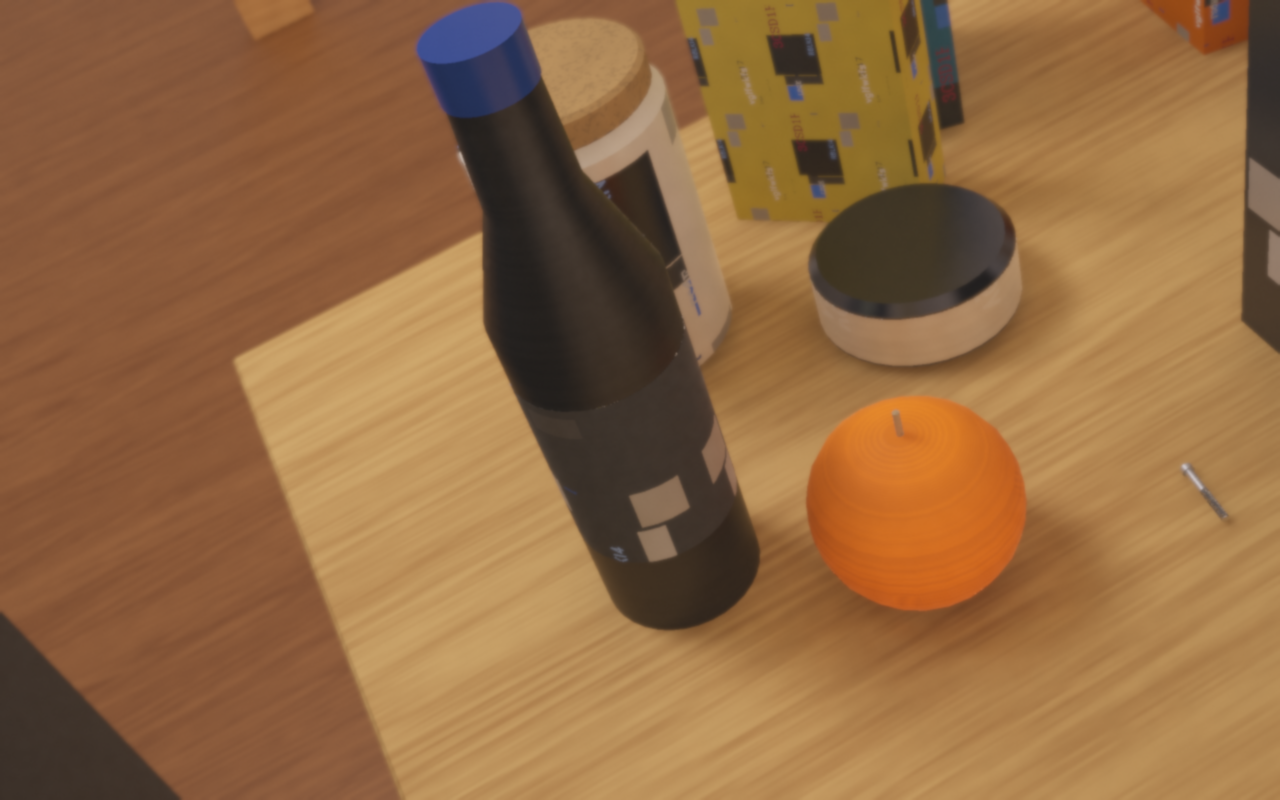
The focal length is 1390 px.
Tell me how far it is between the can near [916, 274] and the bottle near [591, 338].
19.2 cm
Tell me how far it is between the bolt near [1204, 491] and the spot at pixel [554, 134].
26.0 cm
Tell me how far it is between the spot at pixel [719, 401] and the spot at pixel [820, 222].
11.9 cm
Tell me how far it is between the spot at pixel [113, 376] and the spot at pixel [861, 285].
153.1 cm
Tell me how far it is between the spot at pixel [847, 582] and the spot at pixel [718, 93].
25.2 cm
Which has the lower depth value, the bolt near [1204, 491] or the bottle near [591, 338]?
the bottle
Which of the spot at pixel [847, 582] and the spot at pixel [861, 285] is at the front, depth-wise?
the spot at pixel [847, 582]
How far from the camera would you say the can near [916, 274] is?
55.3 cm
